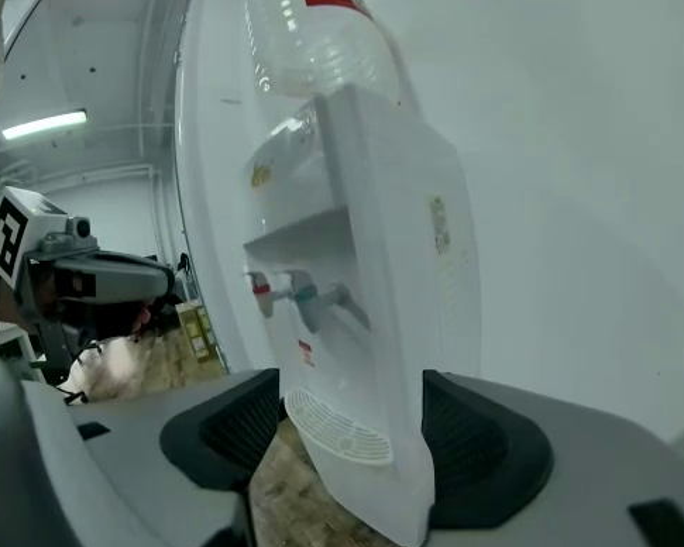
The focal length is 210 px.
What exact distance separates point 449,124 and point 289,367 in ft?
1.738

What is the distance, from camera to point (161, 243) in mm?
3212

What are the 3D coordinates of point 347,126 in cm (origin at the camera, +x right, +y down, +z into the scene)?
(0.4, -11.3, 14.4)

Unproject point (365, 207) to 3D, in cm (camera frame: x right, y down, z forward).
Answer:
(1.8, -4.9, 15.5)

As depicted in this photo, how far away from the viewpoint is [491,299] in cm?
33.6

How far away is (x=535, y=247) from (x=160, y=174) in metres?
4.980

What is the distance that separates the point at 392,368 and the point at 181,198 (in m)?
0.863

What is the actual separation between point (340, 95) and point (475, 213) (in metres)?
0.298

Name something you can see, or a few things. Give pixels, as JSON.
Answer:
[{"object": "ceiling strip lamp", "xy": [44, 123]}]

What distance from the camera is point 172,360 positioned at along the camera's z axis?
161.7 centimetres

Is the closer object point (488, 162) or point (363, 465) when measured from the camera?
point (363, 465)

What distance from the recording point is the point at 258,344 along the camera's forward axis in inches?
31.86

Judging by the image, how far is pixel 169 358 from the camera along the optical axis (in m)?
1.647

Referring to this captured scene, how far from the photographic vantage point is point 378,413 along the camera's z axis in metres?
0.233

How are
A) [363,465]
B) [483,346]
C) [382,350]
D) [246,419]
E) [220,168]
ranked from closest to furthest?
[246,419], [382,350], [363,465], [483,346], [220,168]

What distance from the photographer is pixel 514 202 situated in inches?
10.86

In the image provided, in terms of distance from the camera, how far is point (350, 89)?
13.9 centimetres

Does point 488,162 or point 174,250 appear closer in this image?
point 488,162
